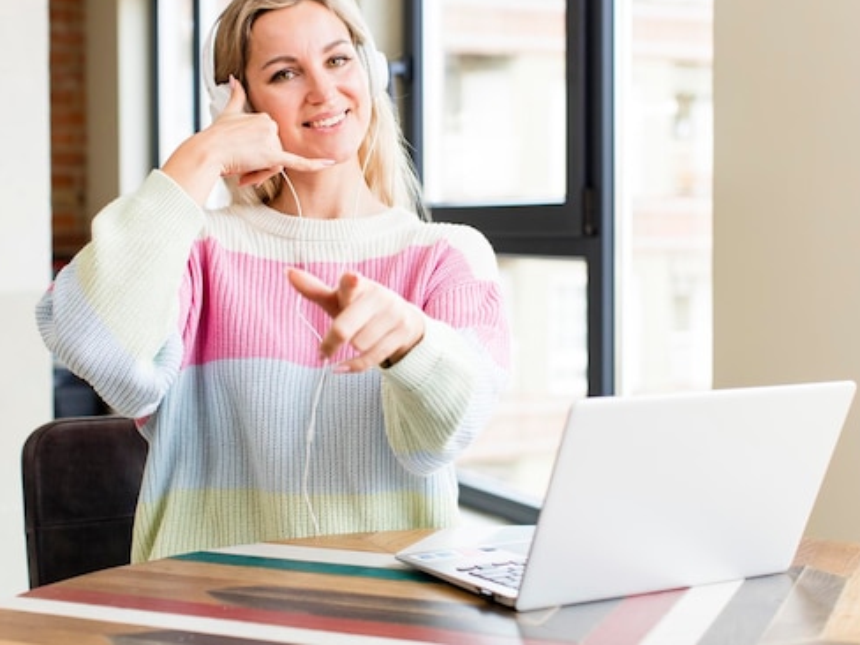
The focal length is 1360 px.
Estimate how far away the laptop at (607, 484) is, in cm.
116.4
